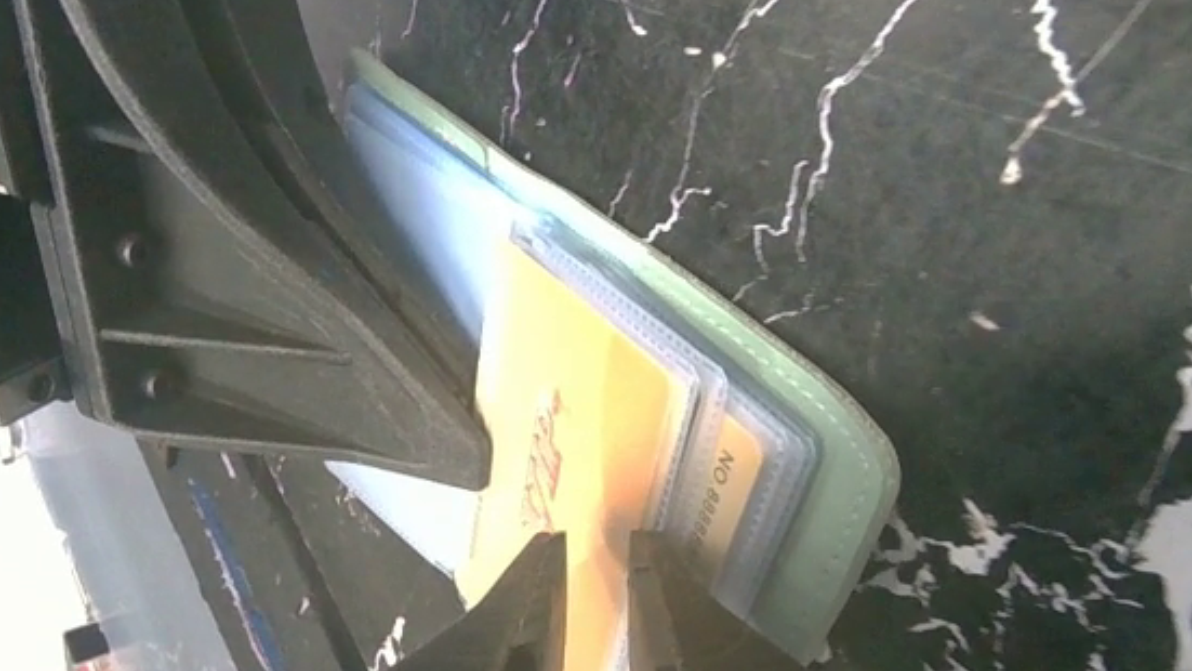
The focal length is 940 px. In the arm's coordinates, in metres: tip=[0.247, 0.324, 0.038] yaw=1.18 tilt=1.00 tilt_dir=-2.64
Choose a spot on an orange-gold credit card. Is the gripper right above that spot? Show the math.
Orange-gold credit card: at (585, 403)
Spot straight below the gripper: (629, 516)
Error right in the image ~ -0.011 m
Error up in the image ~ 0.017 m
Image right, in the arm's axes = (cos(yaw), sin(yaw)) = (cos(1.18), sin(1.18)) = (0.381, 0.925)
Image up, in the arm's axes = (-sin(yaw), cos(yaw)) = (-0.925, 0.381)
Move = error right * image right + error up * image up = -0.011 * (0.381, 0.925) + 0.017 * (-0.925, 0.381) = (-0.020, -0.004) m
New position = tip + move = (0.247, 0.324) + (-0.020, -0.004) = (0.227, 0.320) m
Length of the move = sqrt((-0.020)**2 + (-0.004)**2) = 0.02040 m
Lined up (within 0.02 m)? 0.02040 >= 0.02, so no
